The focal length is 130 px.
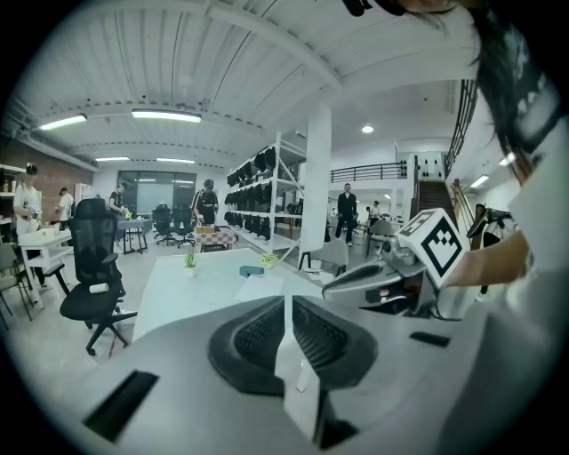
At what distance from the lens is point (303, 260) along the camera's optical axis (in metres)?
1.624

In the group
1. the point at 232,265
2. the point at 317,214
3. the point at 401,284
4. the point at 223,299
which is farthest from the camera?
the point at 317,214

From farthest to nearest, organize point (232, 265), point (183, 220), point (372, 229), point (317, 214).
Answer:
point (183, 220)
point (372, 229)
point (317, 214)
point (232, 265)

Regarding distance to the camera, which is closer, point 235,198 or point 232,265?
point 232,265

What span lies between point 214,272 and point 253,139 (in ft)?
11.933

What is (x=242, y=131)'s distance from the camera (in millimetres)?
2403

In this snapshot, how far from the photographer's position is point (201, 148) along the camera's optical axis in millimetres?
3513

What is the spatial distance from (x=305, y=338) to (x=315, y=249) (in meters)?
1.701

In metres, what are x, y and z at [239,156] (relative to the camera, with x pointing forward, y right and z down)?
(4.289, -1.629, -2.522)

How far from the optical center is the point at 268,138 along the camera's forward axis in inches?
108.87

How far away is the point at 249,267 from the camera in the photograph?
1.908ft

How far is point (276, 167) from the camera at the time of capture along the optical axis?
146.5 centimetres

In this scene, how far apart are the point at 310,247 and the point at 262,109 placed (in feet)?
8.505

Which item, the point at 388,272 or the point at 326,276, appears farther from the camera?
the point at 326,276

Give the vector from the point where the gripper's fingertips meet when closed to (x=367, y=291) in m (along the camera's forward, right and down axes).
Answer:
(0.034, 0.095, 0.027)

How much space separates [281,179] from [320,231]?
2.697ft

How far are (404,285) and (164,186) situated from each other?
693.2 cm

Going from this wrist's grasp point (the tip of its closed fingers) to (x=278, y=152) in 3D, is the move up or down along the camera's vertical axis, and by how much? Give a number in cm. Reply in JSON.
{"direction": "up", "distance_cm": 93.7}

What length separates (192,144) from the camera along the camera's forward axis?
10.385ft

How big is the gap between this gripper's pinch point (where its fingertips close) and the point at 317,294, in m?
0.462

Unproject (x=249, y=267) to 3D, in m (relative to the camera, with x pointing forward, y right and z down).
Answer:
(0.586, -0.165, 0.180)

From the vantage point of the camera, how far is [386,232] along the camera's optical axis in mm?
2080

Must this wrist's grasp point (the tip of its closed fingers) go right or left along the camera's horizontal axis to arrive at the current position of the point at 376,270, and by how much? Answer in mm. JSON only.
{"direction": "right", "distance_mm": 127}

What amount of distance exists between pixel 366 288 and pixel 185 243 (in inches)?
177.45

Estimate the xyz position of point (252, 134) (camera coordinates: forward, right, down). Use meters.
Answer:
(2.569, -0.741, -2.067)

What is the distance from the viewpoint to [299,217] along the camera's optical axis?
5.745ft

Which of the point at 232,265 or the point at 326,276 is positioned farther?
the point at 326,276
